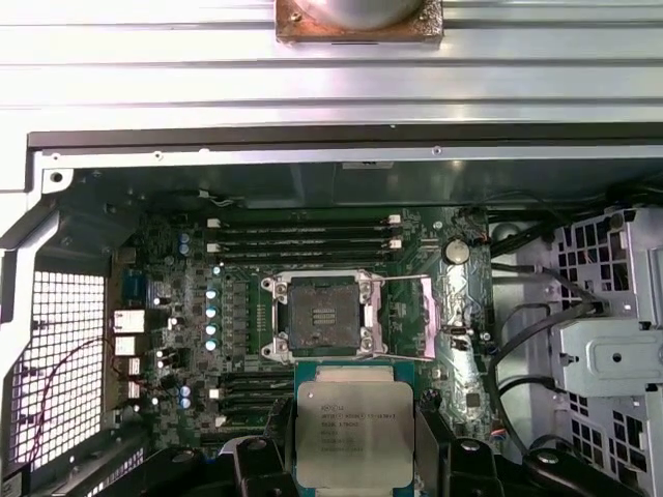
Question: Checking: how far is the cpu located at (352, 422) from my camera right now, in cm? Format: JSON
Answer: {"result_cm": 14.9}

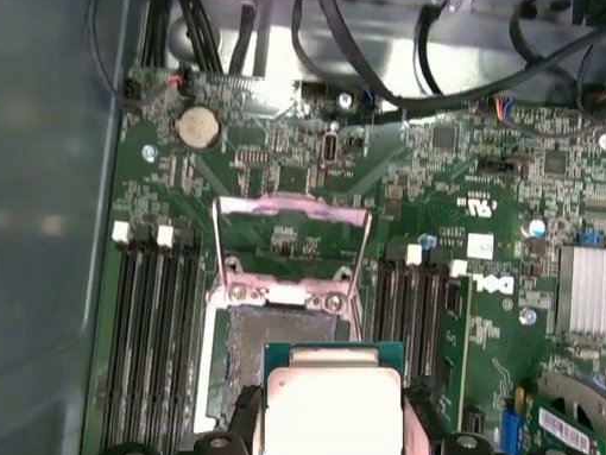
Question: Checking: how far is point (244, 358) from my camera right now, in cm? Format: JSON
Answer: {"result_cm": 23.0}

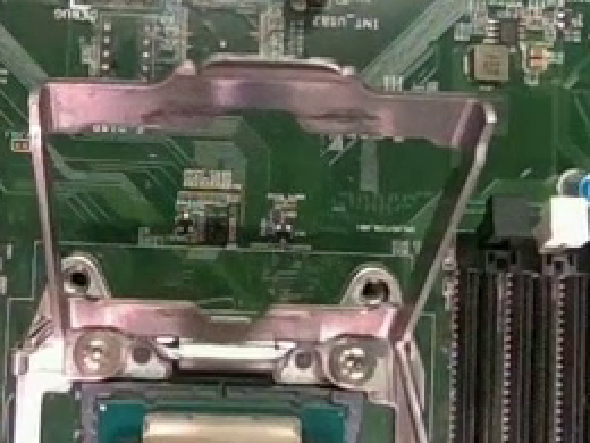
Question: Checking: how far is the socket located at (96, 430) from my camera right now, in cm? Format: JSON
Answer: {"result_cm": 16.3}

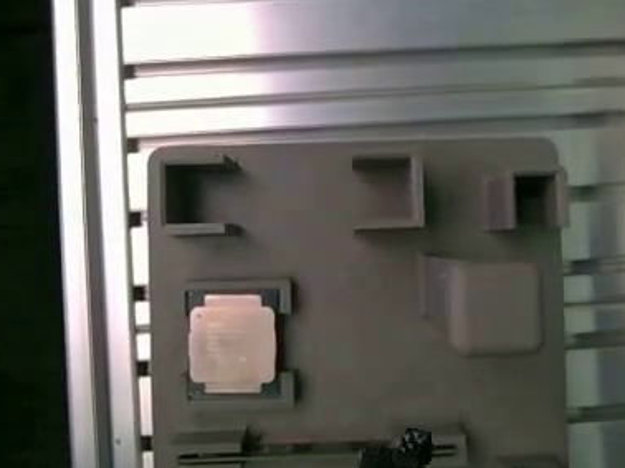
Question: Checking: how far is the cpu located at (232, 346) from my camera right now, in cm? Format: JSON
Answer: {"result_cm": 33.3}

